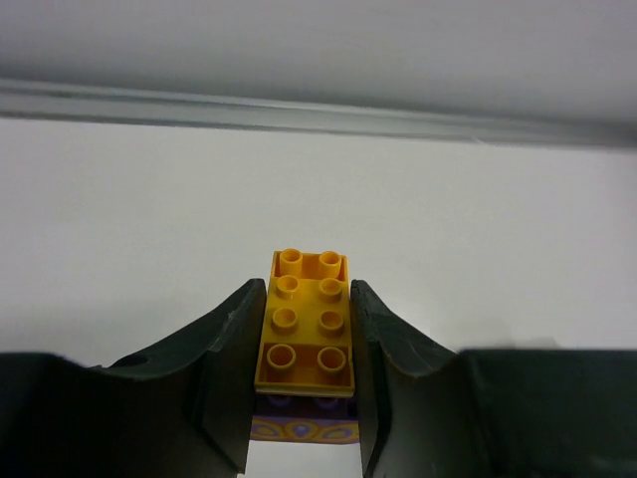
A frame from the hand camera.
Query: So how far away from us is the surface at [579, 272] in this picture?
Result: Around 57.6 centimetres.
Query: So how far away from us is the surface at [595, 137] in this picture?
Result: Around 66.2 centimetres.
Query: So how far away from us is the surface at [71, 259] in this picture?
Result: Around 38.6 centimetres.
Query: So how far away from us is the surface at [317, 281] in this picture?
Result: Around 15.0 centimetres.
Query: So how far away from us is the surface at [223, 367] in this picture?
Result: Around 8.7 centimetres.
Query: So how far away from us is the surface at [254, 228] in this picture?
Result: Around 44.9 centimetres.
